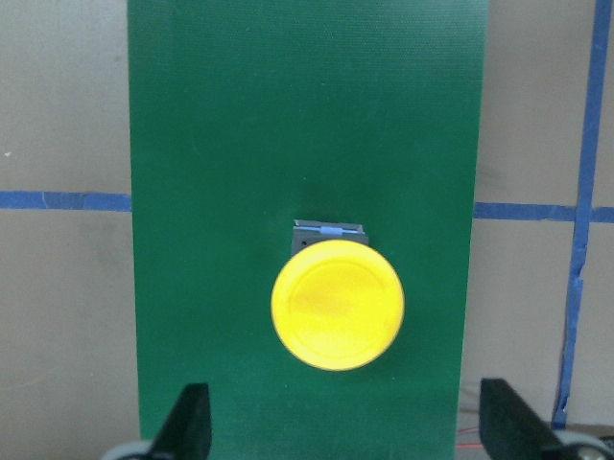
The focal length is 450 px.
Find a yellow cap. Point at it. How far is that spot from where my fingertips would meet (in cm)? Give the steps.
Where the fingertips would meet: pixel (341, 390), depth ≈ 16.0 cm
Yellow cap: pixel (336, 305), depth ≈ 15.3 cm
Forward = object depth - fingertip depth = 15.3 - 16.0 = -0.7 cm
Right of the fingertips ≈ -0.2 cm
Down from the fingertips ≈ -3.2 cm
Straight-line distance = √(forward² + right² + down²) = √((-0.7)² + (-0.2)² + (-3.2)²) = 3.3 cm
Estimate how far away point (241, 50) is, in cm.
18.4
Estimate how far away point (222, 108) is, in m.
0.187
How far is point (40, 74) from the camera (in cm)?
25.0
